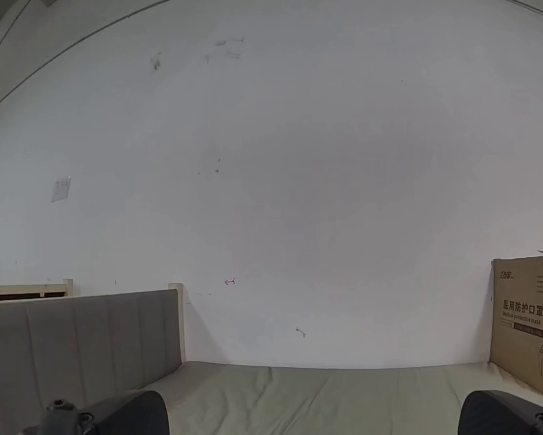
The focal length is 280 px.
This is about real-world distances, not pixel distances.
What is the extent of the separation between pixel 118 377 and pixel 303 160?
1.181 meters

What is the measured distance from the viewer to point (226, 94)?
1.486 metres

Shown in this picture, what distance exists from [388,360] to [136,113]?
2000 millimetres

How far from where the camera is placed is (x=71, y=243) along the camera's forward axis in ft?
5.111

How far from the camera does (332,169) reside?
1.265 m

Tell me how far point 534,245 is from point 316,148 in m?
1.222

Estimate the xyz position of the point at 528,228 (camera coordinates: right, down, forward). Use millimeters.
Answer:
(1270, -10, 983)

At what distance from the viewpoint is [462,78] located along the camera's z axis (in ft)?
3.998

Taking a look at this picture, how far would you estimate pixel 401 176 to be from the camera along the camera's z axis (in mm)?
1190

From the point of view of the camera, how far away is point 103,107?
172.8cm

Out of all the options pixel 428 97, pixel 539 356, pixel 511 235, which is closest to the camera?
pixel 539 356

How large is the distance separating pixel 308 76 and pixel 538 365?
1.698m

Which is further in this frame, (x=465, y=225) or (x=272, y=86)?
(x=272, y=86)

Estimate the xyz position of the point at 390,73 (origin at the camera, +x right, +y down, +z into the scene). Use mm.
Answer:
(607, -812, 1312)

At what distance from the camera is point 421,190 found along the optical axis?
115.7 cm

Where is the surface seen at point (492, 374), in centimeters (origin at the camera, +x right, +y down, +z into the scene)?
(88.4, 60.2, 73.7)

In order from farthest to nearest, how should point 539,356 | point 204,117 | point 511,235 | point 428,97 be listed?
point 204,117
point 428,97
point 511,235
point 539,356

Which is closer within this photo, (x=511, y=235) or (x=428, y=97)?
(x=511, y=235)

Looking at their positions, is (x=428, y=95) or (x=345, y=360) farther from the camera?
(x=428, y=95)

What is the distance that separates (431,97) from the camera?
4.059ft

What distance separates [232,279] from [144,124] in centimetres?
110.8

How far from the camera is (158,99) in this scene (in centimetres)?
160.1

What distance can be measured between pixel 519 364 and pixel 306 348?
934mm
